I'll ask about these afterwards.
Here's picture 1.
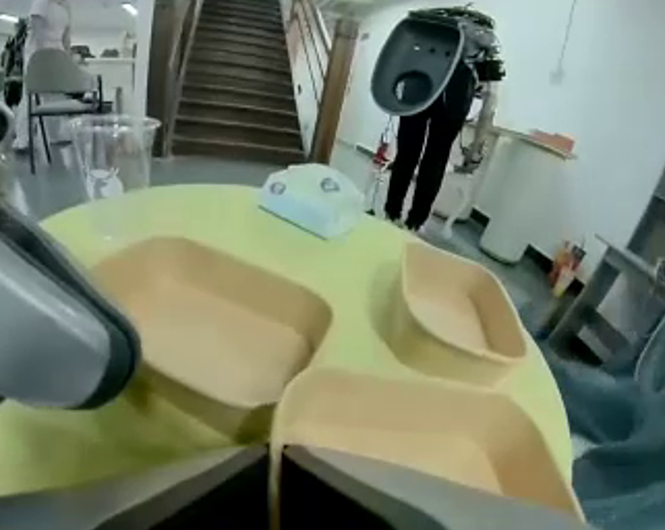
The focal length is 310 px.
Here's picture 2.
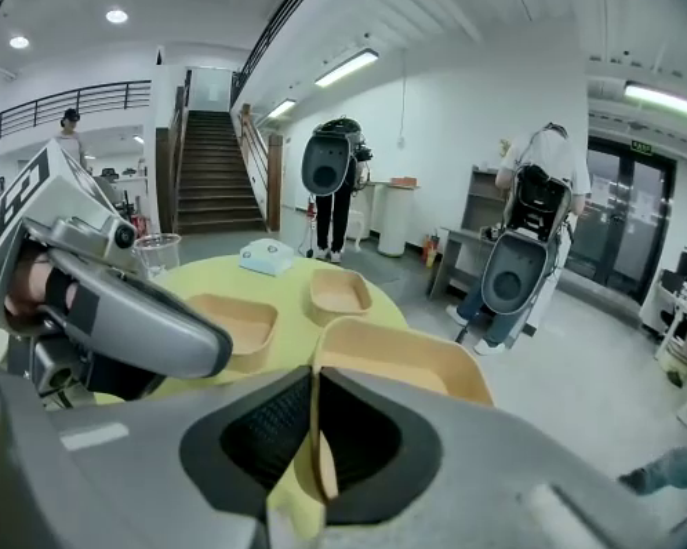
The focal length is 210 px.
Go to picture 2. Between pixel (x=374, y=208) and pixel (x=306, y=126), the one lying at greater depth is pixel (x=306, y=126).
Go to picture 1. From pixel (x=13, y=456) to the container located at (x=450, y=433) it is 25.1 cm.
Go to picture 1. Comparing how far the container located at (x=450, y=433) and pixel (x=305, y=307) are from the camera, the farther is pixel (x=305, y=307).
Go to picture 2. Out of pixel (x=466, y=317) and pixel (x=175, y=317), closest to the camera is pixel (x=175, y=317).
